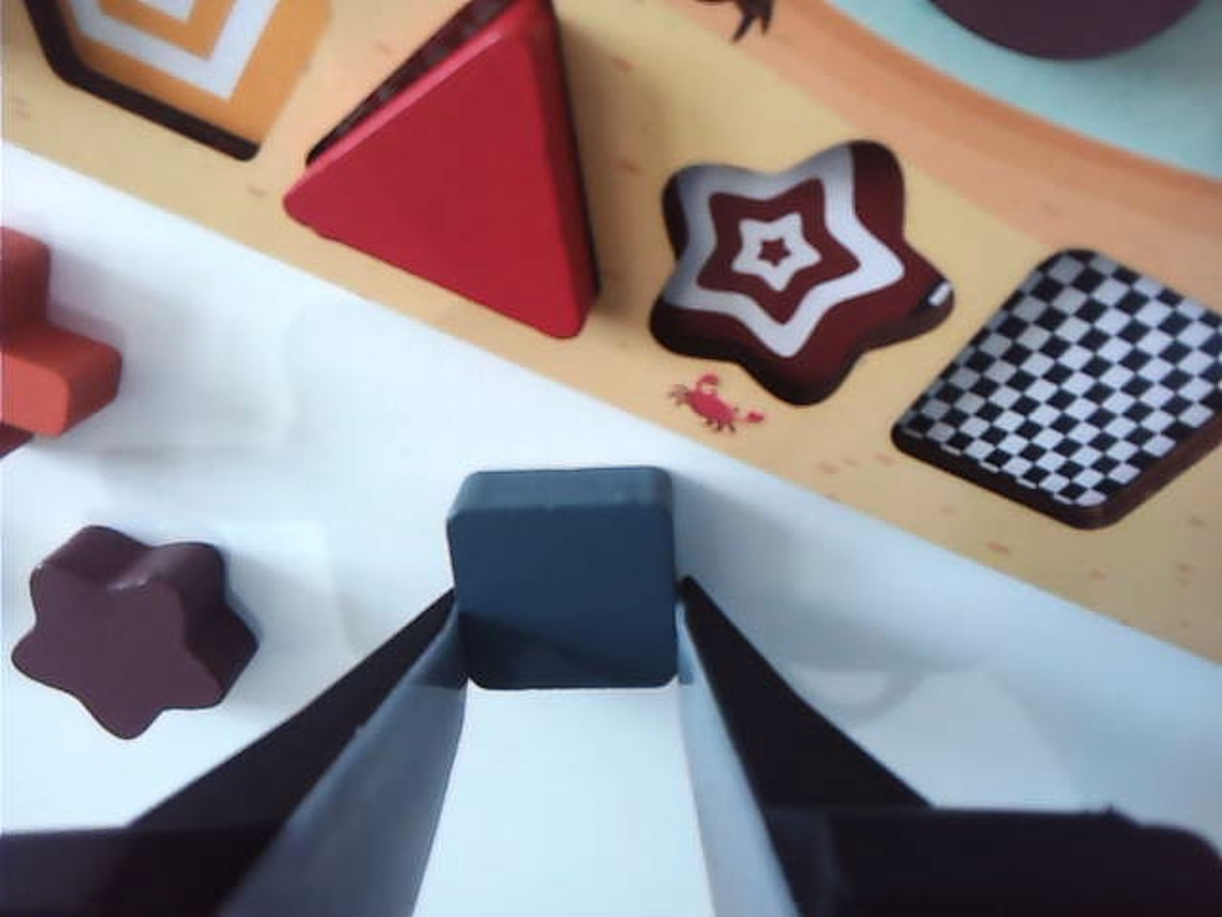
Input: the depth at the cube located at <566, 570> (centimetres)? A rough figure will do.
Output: 12cm.
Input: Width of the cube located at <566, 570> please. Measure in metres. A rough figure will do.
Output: 0.03m.
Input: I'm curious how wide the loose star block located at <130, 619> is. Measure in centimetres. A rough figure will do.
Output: 3cm.
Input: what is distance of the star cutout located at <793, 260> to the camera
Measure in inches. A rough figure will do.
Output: 4in.
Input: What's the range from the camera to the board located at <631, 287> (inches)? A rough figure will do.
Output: 4in.
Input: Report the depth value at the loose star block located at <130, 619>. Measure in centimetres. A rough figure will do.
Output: 13cm.
